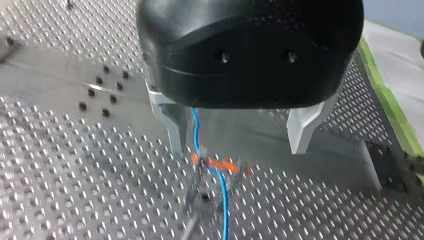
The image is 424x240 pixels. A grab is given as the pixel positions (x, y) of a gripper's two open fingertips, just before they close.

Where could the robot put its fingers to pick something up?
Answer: [[181, 183], [206, 190]]

